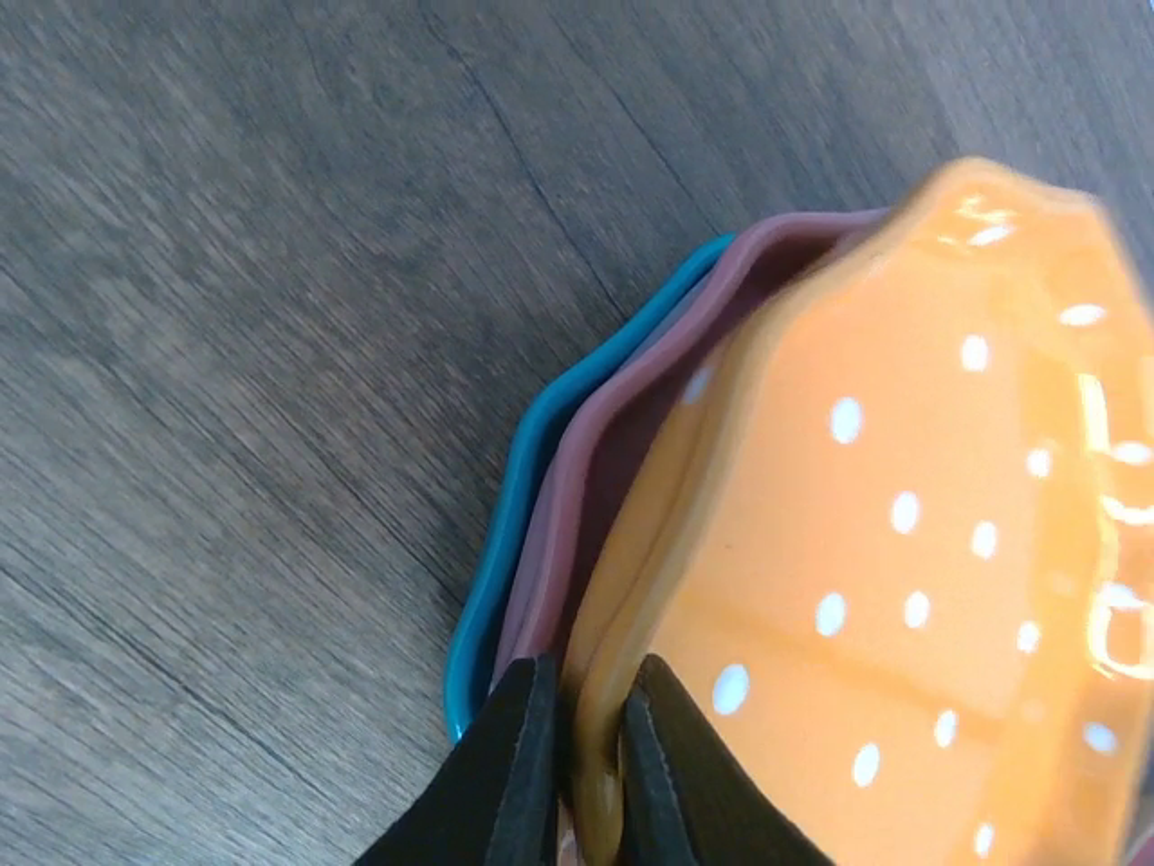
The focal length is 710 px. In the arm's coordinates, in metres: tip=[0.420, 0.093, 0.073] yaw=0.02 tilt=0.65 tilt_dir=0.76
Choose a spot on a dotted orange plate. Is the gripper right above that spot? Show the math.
Dotted orange plate: at (902, 507)
Spot straight below the gripper: (448, 602)
Gap right in the image ≈ 0.069 m
Gap up in the image ≈ 0.021 m
Image right, in the arm's axes = (cos(yaw), sin(yaw)) = (cos(0.02), sin(0.02)) = (1.000, 0.020)
Image up, in the arm's axes = (-sin(yaw), cos(yaw)) = (-0.020, 1.000)
Move = gap right × image right + gap up × image up = 0.069 × (1.000, 0.020) + 0.021 × (-0.020, 1.000) = (0.069, 0.022) m
Target = tip + move = (0.420, 0.093) + (0.069, 0.022) = (0.489, 0.115) m
Length of the move = √(0.069² + 0.022²) = 0.072 m
Lined up (within 0.02 m)? 0.072 ≥ 0.02, so no
